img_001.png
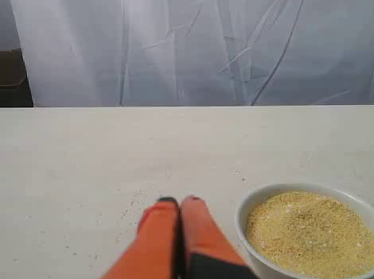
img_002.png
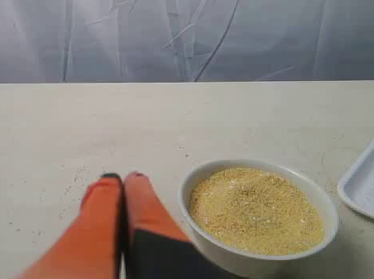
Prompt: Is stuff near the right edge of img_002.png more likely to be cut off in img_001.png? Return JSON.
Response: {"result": "yes"}

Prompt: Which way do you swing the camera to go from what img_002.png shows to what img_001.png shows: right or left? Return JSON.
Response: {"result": "left"}

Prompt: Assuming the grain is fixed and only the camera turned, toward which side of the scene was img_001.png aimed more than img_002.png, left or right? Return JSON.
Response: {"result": "left"}

